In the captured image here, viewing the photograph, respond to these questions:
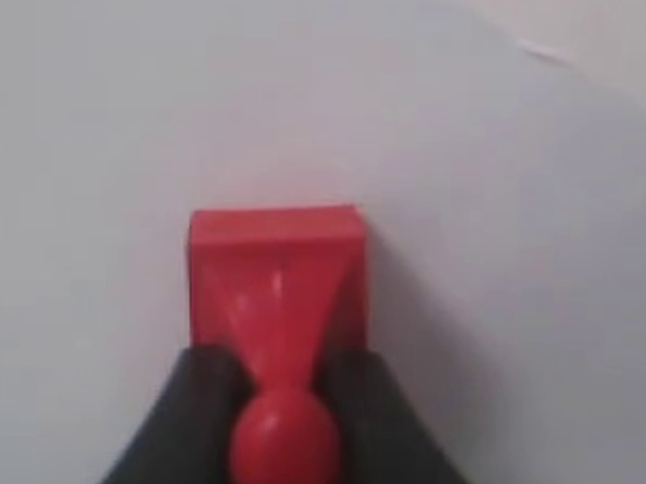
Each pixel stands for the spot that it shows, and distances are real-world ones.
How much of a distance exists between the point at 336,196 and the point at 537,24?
32mm

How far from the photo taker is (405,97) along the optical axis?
0.128m

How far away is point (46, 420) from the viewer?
0.139m

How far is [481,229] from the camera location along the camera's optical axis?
13.3 centimetres

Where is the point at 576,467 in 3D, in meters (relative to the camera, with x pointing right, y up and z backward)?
(0.033, -0.029, -0.141)

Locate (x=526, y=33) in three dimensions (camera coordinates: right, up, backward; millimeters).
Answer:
(24, 25, -127)

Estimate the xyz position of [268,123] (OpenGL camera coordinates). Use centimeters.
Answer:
(-0.7, 1.4, -12.9)

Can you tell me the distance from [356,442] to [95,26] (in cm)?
5.9

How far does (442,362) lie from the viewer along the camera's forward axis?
0.136 meters

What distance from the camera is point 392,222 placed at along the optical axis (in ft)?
0.434

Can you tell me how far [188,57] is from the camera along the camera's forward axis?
126 millimetres

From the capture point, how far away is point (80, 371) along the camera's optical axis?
0.449 ft

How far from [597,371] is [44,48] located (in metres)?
0.080

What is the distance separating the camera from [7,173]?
0.129 metres

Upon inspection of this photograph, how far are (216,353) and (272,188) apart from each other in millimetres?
24

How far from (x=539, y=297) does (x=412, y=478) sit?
2.00 inches

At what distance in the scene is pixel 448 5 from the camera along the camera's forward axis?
126 millimetres

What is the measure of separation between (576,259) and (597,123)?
1.7cm
